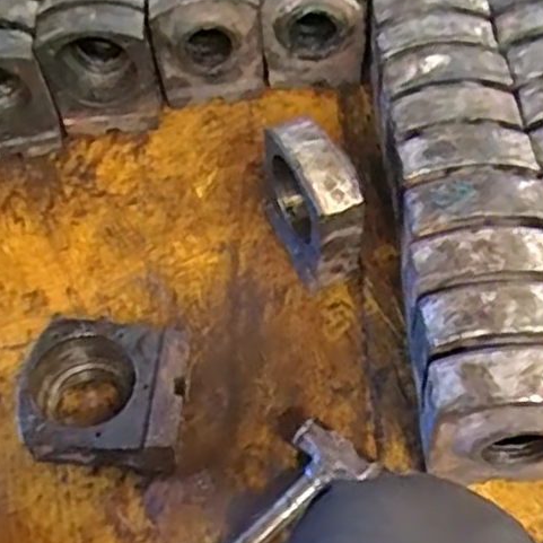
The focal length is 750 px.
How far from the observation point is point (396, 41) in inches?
38.91

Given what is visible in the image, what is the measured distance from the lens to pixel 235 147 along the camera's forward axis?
1.118 meters

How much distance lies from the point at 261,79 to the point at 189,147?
5.87 inches

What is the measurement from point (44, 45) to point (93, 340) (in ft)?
1.210

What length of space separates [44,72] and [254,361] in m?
0.453

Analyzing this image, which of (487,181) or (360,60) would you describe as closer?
(487,181)

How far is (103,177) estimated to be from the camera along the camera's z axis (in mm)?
1068

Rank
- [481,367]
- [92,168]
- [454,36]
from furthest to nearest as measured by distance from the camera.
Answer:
1. [92,168]
2. [454,36]
3. [481,367]

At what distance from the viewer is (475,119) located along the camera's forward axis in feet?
2.972

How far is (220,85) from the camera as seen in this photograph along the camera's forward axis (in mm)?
1105

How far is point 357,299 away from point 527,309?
27.8 centimetres

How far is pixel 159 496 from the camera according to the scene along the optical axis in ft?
2.813

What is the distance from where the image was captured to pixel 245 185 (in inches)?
42.84

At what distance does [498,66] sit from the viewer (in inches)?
37.89

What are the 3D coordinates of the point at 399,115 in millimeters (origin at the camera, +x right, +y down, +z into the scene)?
(157, -191, 925)

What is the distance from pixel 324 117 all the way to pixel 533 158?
36.9 cm

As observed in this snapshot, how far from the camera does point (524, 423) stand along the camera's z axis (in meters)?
0.704

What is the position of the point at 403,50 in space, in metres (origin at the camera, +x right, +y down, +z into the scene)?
(0.171, -0.287, 0.976)

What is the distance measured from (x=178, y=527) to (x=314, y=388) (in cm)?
22.8

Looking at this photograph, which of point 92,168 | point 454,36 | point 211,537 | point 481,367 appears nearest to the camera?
point 481,367

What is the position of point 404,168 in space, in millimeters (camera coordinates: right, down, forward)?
(155, -120, 877)

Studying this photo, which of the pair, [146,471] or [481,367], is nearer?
[481,367]

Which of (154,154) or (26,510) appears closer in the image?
(26,510)
